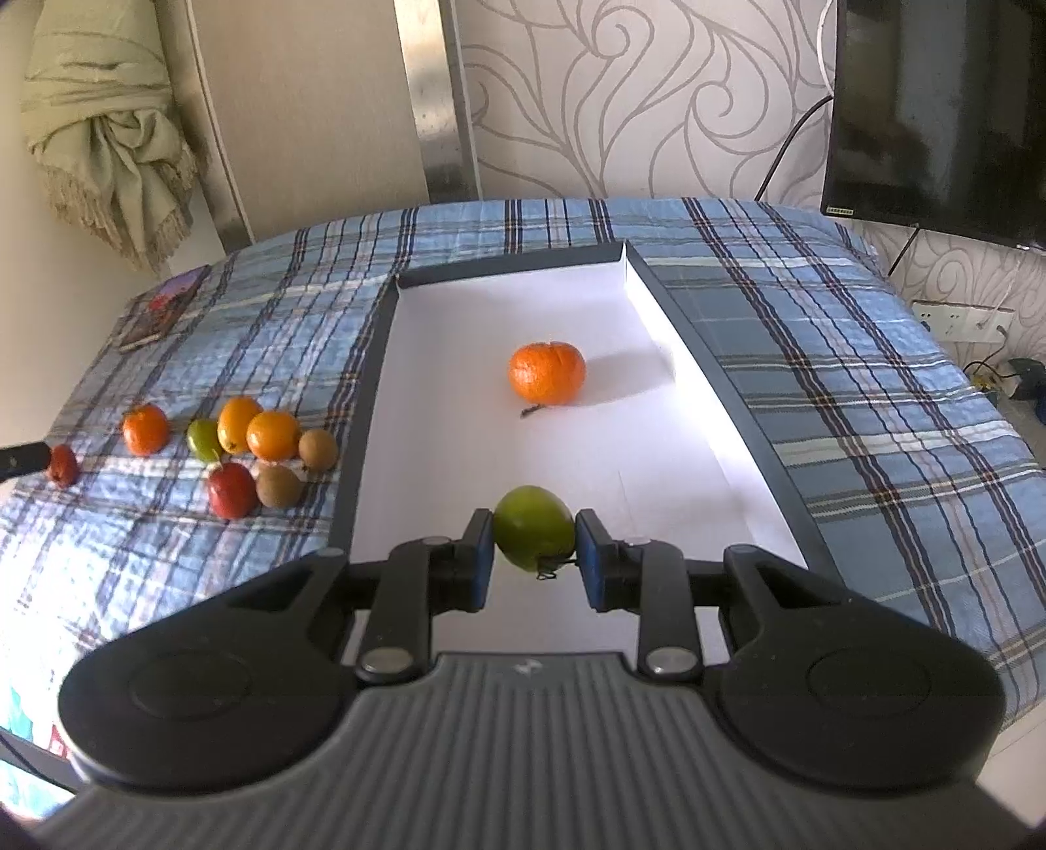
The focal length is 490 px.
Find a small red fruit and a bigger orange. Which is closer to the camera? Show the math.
Small red fruit: at (230, 485), depth ≈ 22.4 cm
Bigger orange: at (546, 373), depth ≈ 24.8 cm
Comparison: 22.4 < 24.8
Closer: small red fruit
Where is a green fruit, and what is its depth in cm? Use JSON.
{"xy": [531, 520], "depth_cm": 13.3}
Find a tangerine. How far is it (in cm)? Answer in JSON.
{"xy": [274, 429], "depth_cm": 25.2}
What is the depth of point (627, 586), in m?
0.09
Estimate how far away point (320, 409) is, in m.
0.29
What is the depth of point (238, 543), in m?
0.22
